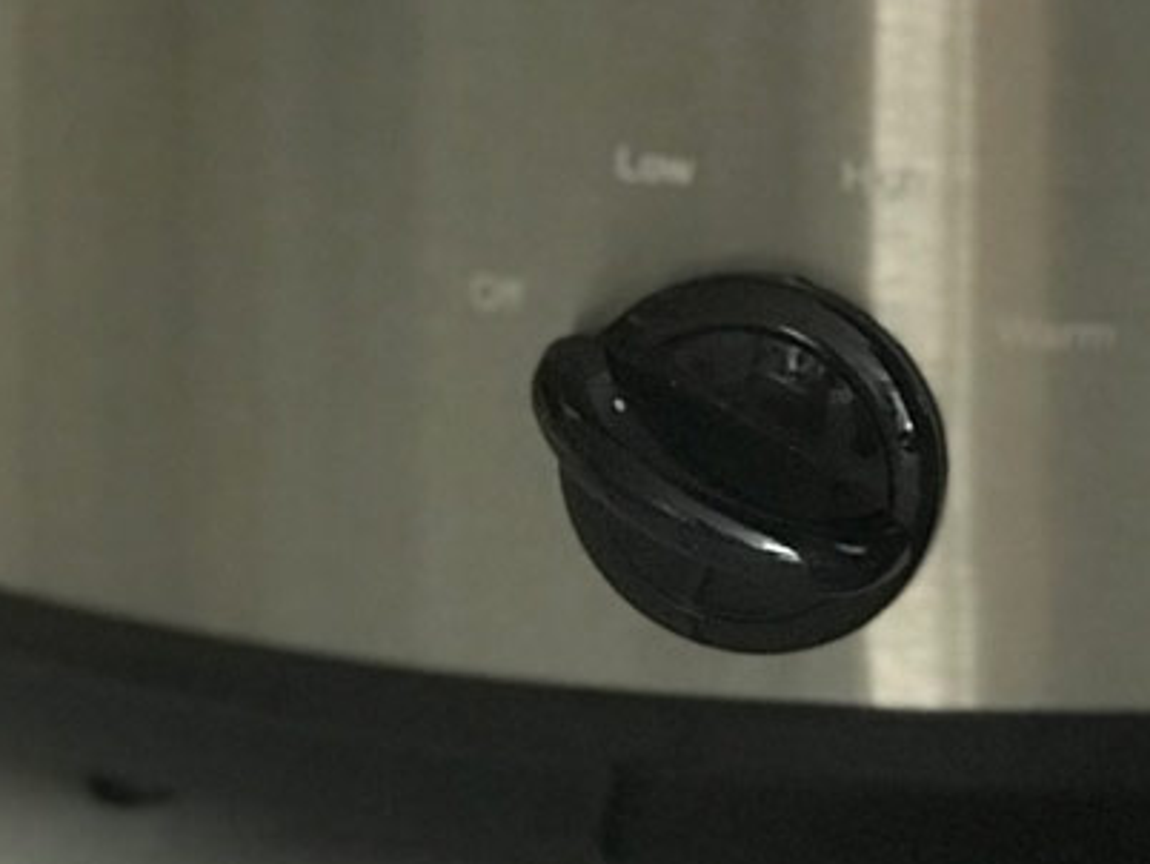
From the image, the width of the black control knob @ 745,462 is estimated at 5 cm.
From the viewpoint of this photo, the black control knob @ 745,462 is 83 cm away.
